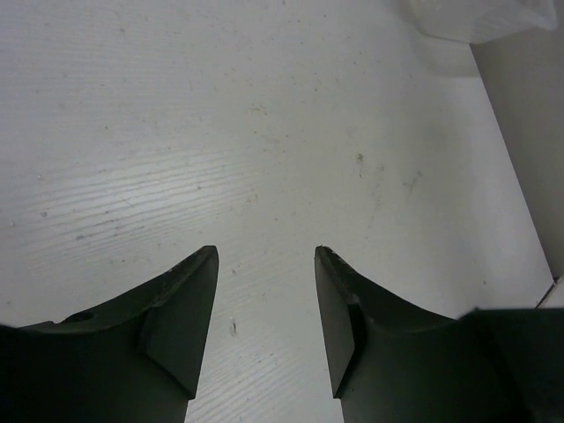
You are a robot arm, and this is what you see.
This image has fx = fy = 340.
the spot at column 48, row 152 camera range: 7 inches
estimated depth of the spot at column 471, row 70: 21 inches
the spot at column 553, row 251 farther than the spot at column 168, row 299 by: 19 inches
